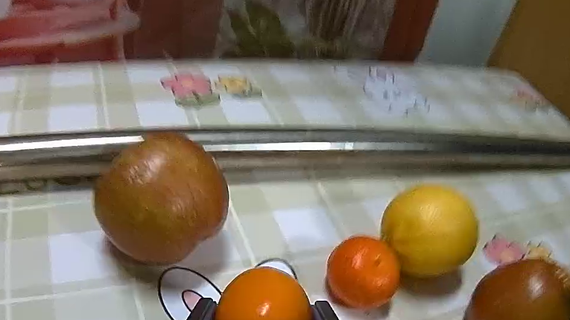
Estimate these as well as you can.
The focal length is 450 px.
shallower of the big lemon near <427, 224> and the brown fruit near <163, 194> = The brown fruit.
